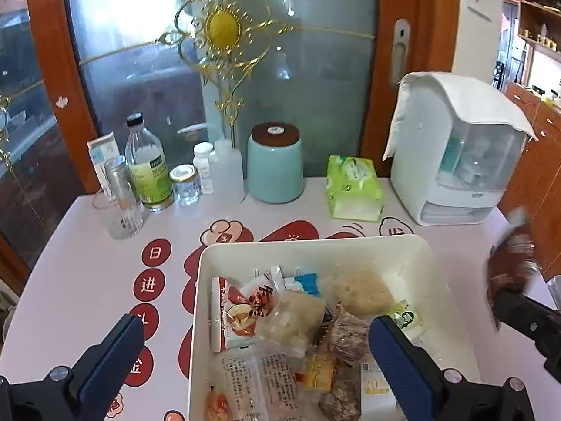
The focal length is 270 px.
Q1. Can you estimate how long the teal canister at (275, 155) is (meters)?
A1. About 0.153 meters.

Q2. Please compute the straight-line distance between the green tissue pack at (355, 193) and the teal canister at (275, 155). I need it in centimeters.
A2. About 15.2 centimeters.

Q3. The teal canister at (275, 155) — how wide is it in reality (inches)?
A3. About 4.0 inches.

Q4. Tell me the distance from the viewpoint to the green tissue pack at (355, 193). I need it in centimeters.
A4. About 43.7 centimeters.

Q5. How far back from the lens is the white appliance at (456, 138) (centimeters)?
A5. About 33.9 centimeters.

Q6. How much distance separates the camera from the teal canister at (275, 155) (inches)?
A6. About 17.3 inches.

